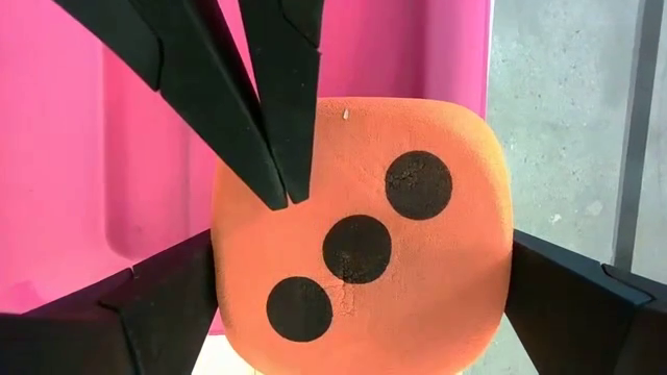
Question: Range to the orange die located at (359,240)? Report lengths in m.
Answer: Its depth is about 0.084m.

Question: Which is closest to the camera between point (362,108) and point (602,118)?
Answer: Point (362,108), by the look of it.

Question: Find the depth of point (327,196). Report lengths in m.
Answer: Estimated at 0.083m.

Question: What distance separates point (232,75) from the camera? Report lengths in m.
Answer: 0.062m.

Question: What is the direct line distance between the orange die located at (359,240) and point (647,38)? Report lengths in m.
Answer: approx 1.575m

